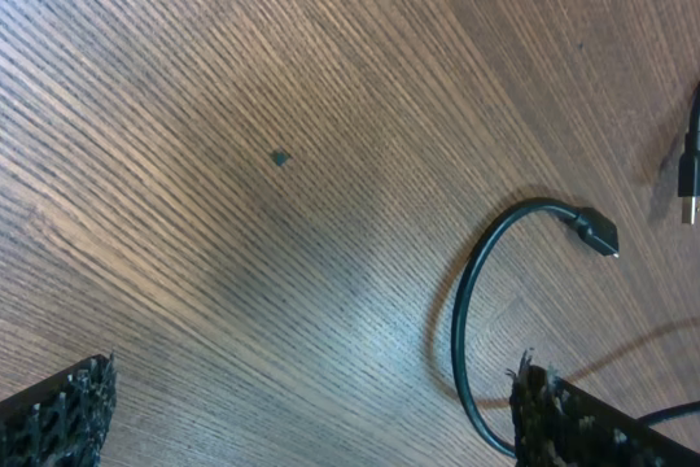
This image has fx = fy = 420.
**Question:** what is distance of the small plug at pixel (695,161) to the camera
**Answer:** Approximately 18.4cm.

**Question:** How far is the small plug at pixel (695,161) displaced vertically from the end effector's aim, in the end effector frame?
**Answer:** 2.0cm up in the wrist view.

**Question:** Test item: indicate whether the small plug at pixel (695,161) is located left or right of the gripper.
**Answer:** right

